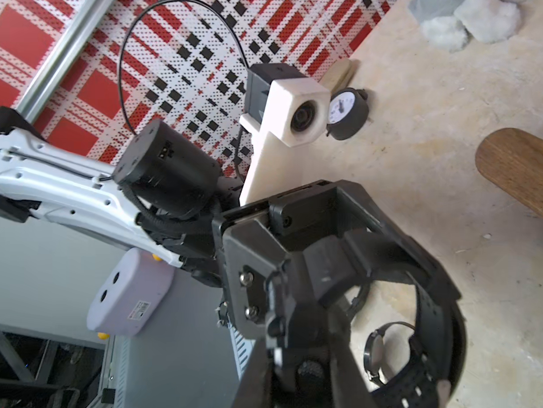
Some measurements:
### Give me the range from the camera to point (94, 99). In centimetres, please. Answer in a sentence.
The range from the camera to point (94, 99) is 61.7 centimetres.

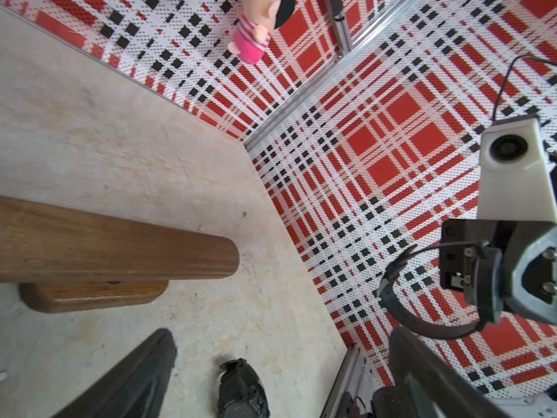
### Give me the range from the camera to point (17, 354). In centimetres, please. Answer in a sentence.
The range from the camera to point (17, 354) is 18.0 centimetres.

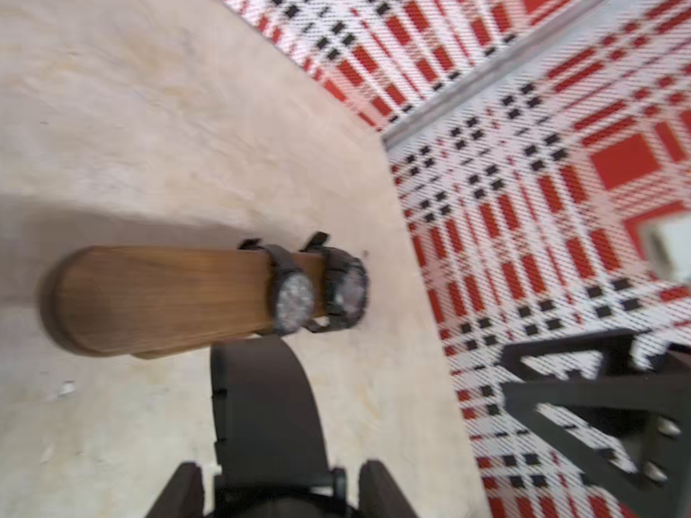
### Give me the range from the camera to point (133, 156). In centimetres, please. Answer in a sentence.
The range from the camera to point (133, 156) is 28.8 centimetres.

